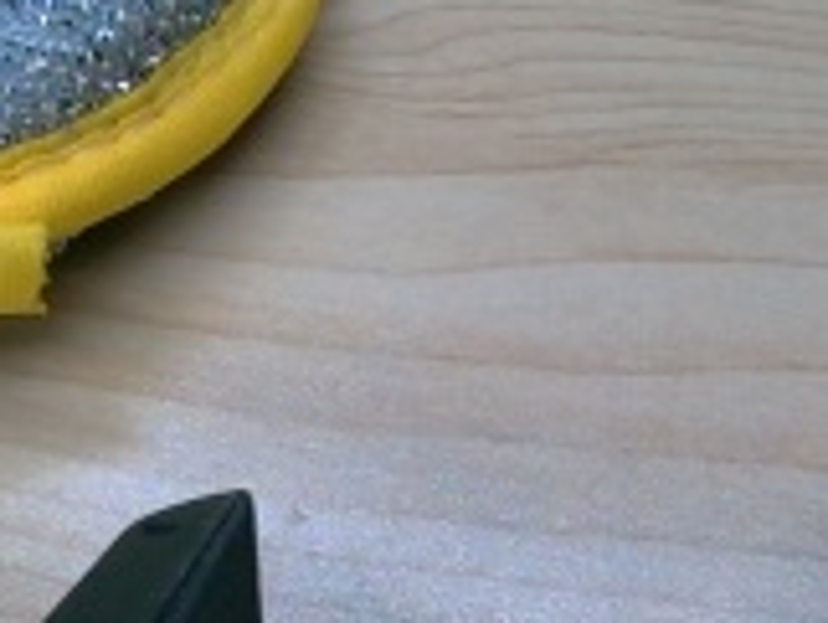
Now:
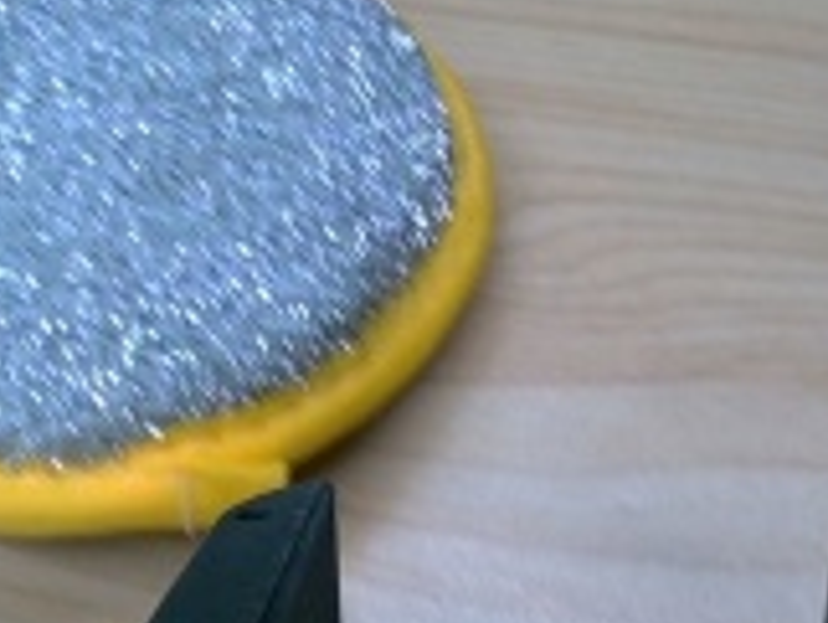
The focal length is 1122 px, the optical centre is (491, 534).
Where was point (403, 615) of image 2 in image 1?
[211, 435]
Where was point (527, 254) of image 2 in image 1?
[365, 38]
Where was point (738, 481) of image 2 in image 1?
[628, 275]
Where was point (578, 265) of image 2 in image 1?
[432, 47]
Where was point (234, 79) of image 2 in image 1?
out of view
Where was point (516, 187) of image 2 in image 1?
out of view
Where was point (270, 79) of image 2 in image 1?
out of view
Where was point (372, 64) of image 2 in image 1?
out of view
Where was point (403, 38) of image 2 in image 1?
out of view
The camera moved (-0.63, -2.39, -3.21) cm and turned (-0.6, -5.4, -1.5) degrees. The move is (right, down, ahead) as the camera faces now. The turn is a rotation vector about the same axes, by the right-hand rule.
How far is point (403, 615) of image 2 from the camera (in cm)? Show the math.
In image 1: (211, 435)
Lens distortion: small
Without the rotation = (211, 435) rotated by (0.6, 5.4, 1.5) degrees = (324, 419)
Parallax in y = 419 - 615 = -196 px
Pixels from centre = 419 - 534 = -115 px
Depth = (focal length * move down - pixels from centre * move ahead) / parallax = (1122 * (-2.39) - (-115) * (-3.21)) / (-196) = (-2681.58 - 369.15) / (-196) = -3050.73 / (-196) = 15.6 cm
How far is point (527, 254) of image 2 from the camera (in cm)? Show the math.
In image 1: (365, 38)
Lens distortion: small
Without the rotation = (365, 38) rotated by (0.6, 5.4, 1.5) degrees = (484, 25)
Parallax in y = 25 - 254 = -229 px
Pixels from centre = 25 - 534 = -509 px
Depth = (focal length * move down - pixels from centre * move ahead) / parallax = (1122 * (-2.39) - (-509) * (-3.21)) / (-229) = (-2681.58 - 1633.89) / (-229) = -4315.47 / (-229) = 18.8 cm
